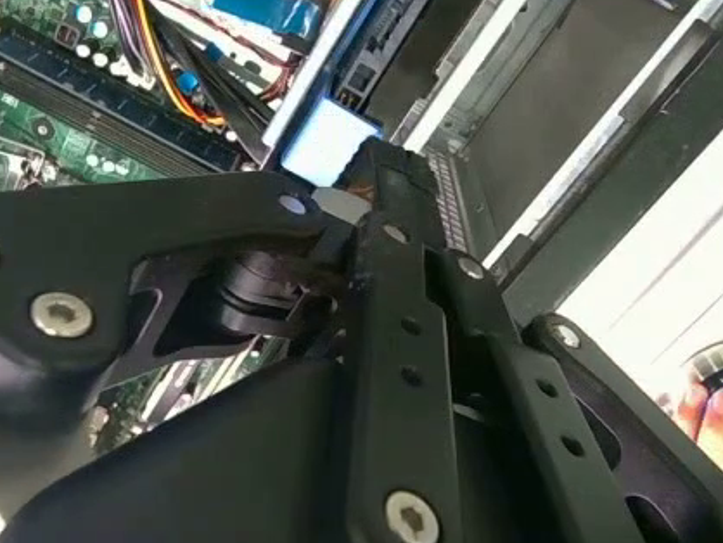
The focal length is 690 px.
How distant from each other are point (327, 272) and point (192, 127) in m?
0.255

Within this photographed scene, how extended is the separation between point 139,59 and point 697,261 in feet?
1.094

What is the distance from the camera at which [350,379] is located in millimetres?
82

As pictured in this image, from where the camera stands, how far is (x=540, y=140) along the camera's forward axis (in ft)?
0.899

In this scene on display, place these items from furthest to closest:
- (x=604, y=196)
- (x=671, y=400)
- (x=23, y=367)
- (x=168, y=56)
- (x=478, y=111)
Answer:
(x=671, y=400) → (x=478, y=111) → (x=168, y=56) → (x=604, y=196) → (x=23, y=367)

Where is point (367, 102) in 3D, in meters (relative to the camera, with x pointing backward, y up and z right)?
(-0.205, 0.051, 0.002)

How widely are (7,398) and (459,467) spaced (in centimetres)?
5.1

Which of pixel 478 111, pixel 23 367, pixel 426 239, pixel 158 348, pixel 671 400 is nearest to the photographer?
pixel 23 367

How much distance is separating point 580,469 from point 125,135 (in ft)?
1.029

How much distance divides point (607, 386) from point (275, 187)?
6.2cm

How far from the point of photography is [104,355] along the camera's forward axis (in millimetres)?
69

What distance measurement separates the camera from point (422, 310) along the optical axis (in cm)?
9.7

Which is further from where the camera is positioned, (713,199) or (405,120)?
(713,199)

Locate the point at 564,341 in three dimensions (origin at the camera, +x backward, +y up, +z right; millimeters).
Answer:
(-118, -12, 34)

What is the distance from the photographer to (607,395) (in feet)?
0.362

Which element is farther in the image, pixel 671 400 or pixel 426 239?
pixel 671 400

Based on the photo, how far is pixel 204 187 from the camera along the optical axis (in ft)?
0.337

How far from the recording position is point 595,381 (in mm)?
112

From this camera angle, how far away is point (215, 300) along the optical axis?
0.107 meters

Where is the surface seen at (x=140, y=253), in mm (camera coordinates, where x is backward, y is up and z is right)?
(-84, 2, -27)

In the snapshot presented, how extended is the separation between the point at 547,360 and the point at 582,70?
0.633ft

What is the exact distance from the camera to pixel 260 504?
0.220 feet

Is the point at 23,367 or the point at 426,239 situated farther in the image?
the point at 426,239
